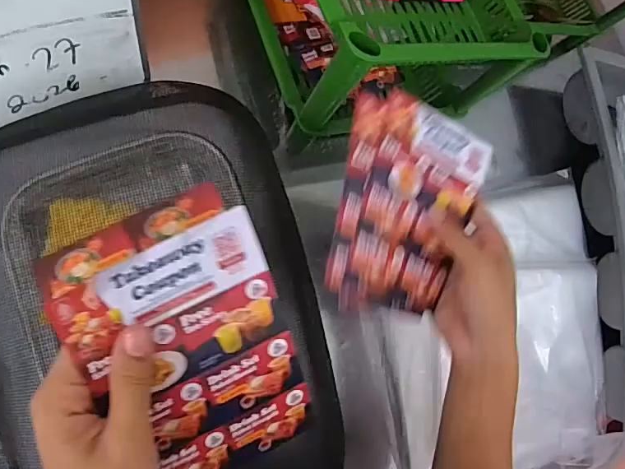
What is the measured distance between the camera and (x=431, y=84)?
0.531 metres

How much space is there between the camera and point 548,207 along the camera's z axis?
59.8 cm

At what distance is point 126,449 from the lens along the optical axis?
208mm

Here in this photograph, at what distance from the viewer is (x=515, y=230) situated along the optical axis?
57.1 centimetres

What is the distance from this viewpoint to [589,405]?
0.548m

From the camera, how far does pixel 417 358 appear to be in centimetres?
52.4

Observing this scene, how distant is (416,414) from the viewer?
519 mm

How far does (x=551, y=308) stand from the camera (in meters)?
0.549

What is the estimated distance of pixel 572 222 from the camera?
2.003ft
